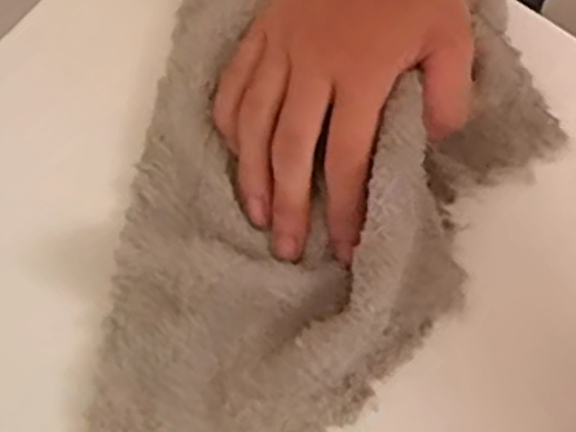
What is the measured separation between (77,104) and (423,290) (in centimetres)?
18.8

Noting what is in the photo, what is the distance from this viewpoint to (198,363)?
0.379 meters

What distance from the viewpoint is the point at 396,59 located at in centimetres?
39.5

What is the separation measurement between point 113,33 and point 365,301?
187 millimetres

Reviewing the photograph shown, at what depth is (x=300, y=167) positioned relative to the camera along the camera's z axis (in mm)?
383

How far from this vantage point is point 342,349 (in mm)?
368

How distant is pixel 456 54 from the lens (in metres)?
0.398

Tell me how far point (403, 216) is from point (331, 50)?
0.272ft

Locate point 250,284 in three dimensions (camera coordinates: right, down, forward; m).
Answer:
(-0.016, 0.029, 0.377)

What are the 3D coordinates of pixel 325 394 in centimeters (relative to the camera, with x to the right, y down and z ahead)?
(1.6, 7.4, 37.4)

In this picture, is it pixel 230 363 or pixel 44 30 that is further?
pixel 44 30

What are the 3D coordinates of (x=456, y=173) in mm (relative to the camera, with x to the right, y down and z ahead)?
(76, -19, 399)

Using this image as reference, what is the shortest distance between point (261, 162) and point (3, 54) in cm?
14.1

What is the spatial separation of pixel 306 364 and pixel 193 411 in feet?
0.166

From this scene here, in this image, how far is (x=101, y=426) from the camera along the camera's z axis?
0.371 meters

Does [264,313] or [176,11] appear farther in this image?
[176,11]

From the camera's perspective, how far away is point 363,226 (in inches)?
14.79

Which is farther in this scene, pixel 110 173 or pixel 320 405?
pixel 110 173

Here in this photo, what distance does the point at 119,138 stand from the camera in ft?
1.422

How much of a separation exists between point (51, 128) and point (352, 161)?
15.0cm

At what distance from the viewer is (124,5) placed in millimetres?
440
